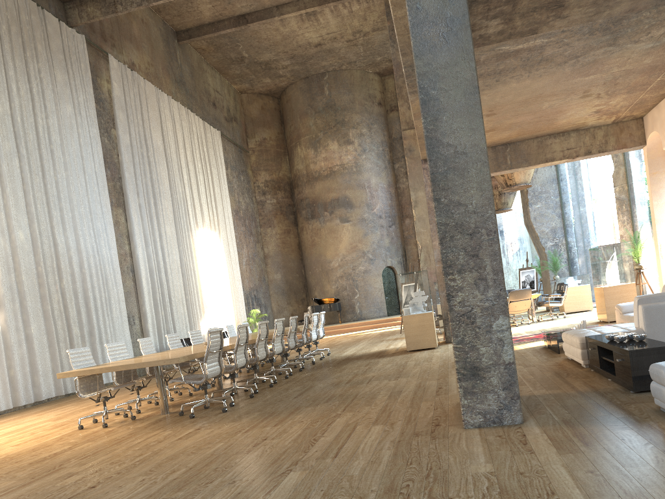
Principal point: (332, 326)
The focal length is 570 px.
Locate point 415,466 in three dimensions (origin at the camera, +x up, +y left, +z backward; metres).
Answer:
(-0.89, -0.53, -3.61)

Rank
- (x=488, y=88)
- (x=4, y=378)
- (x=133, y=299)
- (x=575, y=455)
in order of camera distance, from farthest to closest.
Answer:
1. (x=133, y=299)
2. (x=4, y=378)
3. (x=488, y=88)
4. (x=575, y=455)

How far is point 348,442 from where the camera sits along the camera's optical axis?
452 centimetres

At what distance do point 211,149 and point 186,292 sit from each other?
6740 millimetres

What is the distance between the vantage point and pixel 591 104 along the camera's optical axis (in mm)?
9609

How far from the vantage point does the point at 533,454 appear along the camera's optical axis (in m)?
3.52

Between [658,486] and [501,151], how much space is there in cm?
995

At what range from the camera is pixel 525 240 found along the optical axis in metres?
25.5

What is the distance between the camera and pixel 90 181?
13741mm

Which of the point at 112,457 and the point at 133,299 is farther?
the point at 133,299

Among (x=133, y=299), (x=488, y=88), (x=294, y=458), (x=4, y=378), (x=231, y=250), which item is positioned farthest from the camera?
(x=231, y=250)

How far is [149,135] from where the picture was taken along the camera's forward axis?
16997mm

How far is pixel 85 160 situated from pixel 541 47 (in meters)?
10.8

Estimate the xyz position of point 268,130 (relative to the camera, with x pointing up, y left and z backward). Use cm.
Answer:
(930, 304, -2712)

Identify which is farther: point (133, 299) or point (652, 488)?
point (133, 299)

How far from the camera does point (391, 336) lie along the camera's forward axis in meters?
17.0

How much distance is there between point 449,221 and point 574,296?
12608mm

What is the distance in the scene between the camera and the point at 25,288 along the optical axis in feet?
36.3

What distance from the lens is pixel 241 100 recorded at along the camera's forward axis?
26.6 meters

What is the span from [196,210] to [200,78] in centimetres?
616

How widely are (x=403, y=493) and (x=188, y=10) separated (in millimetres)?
20263

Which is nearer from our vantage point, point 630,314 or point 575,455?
point 575,455

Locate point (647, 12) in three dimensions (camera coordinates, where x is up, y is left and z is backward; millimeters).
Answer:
(3522, -3531, -6404)
